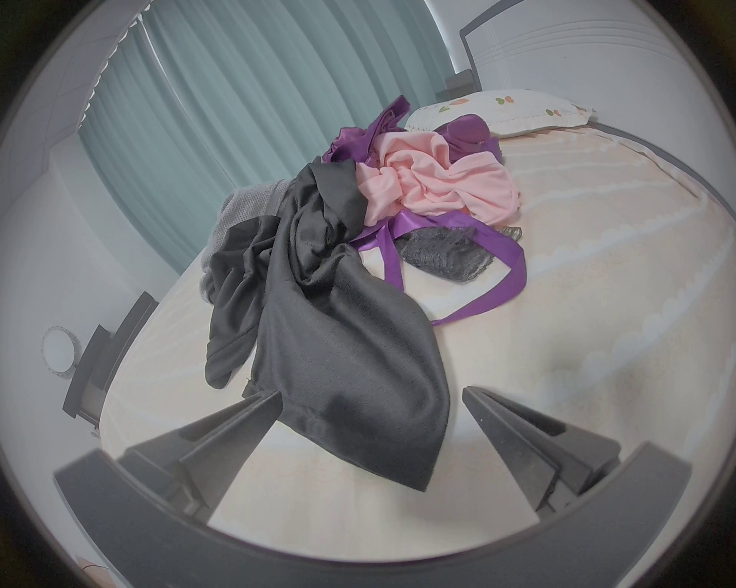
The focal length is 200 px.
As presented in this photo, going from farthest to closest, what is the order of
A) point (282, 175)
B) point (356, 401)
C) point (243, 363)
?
point (282, 175) → point (243, 363) → point (356, 401)

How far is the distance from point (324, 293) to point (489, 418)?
149 millimetres

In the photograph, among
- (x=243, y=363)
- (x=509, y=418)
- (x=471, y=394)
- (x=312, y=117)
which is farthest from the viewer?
(x=312, y=117)

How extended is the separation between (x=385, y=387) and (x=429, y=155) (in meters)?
0.213

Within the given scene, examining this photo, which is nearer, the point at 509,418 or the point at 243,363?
the point at 509,418

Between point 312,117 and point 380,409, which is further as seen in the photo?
point 312,117

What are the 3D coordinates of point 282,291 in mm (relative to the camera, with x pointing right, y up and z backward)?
(-68, 3, -151)

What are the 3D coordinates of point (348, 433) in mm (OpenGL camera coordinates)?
(-10, -74, -92)

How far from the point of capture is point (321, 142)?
108.8 cm

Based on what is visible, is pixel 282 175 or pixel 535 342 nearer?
pixel 535 342

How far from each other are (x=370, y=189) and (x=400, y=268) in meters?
0.095

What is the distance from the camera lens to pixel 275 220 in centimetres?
25.8

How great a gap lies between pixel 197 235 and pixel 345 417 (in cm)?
233.1

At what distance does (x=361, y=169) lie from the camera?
0.193 metres

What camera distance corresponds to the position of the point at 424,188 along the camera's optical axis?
0.186 m

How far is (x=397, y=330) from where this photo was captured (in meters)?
0.116

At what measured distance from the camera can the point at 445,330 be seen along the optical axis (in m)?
0.120

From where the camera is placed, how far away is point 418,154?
0.563ft

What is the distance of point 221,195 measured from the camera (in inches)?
51.40

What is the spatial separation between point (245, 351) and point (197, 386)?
0.322 feet

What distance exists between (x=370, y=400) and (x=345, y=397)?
0.015 m

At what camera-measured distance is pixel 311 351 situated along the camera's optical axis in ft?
0.393

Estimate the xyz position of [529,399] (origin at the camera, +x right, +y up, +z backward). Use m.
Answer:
(0.078, -0.051, -0.072)
